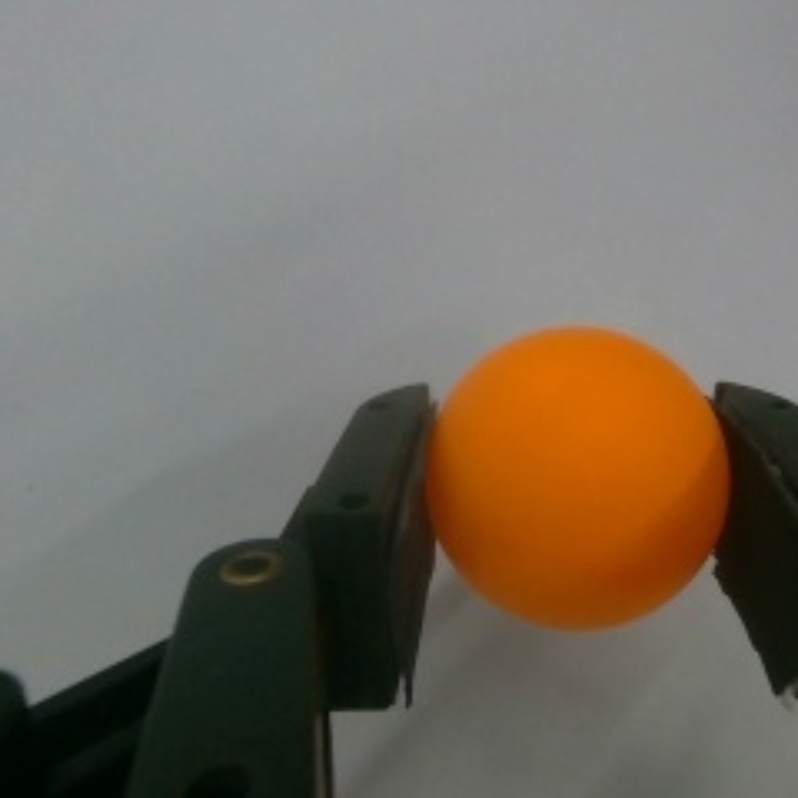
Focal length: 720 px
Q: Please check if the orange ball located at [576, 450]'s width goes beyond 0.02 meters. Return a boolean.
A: true
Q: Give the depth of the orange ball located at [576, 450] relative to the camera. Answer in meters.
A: 0.072 meters
